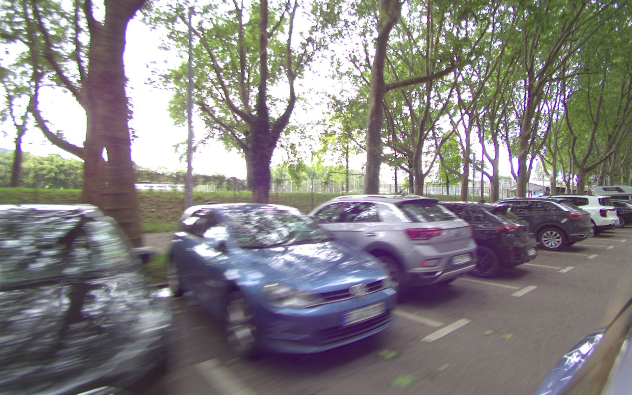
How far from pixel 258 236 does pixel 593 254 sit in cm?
872

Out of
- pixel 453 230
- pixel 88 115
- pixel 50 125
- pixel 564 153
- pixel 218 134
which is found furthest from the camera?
pixel 564 153

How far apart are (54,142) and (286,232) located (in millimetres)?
11972

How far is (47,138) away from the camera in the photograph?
12.2 meters

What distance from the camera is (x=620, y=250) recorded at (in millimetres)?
9037

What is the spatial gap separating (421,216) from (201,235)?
3123 millimetres

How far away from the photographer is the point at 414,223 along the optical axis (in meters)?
4.66

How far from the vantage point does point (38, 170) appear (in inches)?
461

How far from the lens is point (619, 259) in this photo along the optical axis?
772 centimetres

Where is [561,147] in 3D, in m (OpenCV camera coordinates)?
(39.02, -6.96, 51.01)

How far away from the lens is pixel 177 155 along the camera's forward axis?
106 ft

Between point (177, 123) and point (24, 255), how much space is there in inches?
1273

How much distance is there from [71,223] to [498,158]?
37.0 metres

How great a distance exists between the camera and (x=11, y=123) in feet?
60.3

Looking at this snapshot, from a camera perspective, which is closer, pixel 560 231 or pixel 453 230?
pixel 453 230

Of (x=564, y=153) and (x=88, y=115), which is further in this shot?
(x=564, y=153)

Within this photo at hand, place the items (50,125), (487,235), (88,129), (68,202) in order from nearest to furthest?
(68,202) < (487,235) < (50,125) < (88,129)

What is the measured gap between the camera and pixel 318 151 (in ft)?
125

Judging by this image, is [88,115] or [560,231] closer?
[560,231]

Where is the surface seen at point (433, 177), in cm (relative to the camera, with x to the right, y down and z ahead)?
(1910, -236, 5119)

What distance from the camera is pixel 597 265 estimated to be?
7043 mm

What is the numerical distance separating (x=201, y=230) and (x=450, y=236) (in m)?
3.50

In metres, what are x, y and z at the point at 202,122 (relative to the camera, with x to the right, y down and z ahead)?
(-11.32, -7.07, 33.91)
